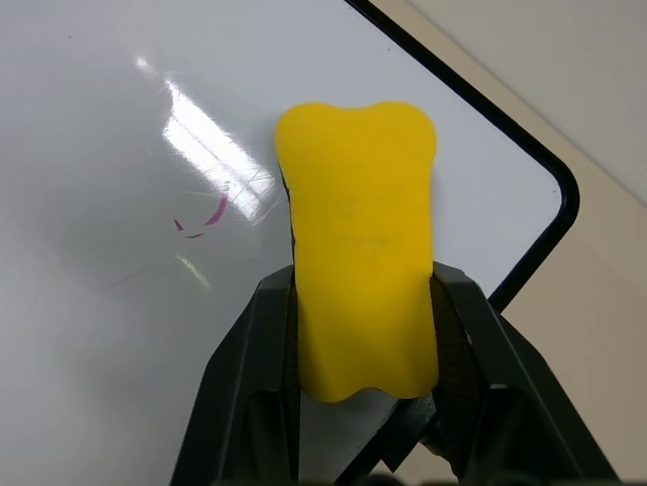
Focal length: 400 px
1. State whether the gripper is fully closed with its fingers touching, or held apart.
The gripper's fingers are held apart, with a yellow object between them.
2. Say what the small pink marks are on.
The small pink marks are on the glossy white board.
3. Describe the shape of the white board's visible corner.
The board's visible corner is rounded.
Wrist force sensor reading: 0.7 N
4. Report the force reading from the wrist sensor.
The wrist force sensor reads 0.7 N.
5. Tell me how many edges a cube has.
A cube has 12 edges.
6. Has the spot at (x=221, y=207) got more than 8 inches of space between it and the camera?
no
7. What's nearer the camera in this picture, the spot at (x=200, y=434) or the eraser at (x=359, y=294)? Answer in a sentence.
The spot at (x=200, y=434) is nearer.
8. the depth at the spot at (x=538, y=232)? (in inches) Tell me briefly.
Close to 4.4 inches.
